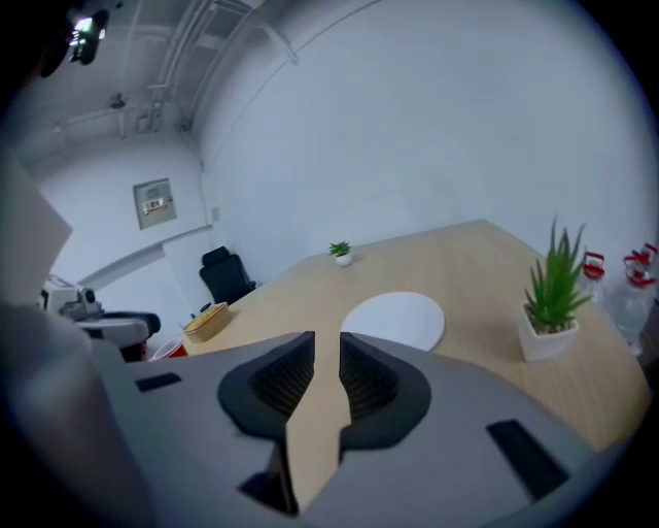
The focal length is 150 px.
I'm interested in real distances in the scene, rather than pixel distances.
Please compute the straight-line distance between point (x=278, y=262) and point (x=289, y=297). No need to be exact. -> 92 centimeters.
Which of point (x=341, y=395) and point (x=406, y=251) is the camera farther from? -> Point (x=406, y=251).
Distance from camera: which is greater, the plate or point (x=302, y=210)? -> Point (x=302, y=210).
